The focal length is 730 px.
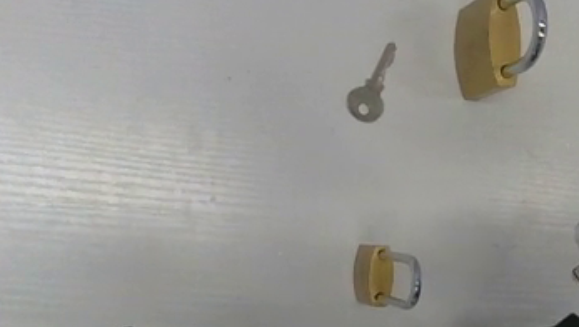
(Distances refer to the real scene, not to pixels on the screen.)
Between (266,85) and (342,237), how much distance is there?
84mm

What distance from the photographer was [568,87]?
398mm

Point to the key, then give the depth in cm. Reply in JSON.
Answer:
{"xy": [369, 87], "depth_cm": 37.5}

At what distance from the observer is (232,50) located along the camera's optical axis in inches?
14.28

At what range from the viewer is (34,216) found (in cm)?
33.8

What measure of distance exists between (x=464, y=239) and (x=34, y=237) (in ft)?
0.699

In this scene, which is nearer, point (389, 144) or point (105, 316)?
point (105, 316)

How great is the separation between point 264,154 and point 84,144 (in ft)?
0.273

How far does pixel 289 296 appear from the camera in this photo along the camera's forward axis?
1.175 feet

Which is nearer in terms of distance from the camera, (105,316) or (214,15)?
(105,316)

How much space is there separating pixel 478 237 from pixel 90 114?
8.02 inches

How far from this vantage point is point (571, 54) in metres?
0.400

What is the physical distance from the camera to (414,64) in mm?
381

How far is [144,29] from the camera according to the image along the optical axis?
35.6cm

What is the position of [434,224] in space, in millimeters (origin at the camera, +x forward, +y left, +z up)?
(376, -77, -32)

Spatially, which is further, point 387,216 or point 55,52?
point 387,216

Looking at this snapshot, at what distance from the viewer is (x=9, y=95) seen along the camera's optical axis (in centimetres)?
34.1

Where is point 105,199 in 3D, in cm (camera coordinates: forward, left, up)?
(34.5, 8.4, -1.7)
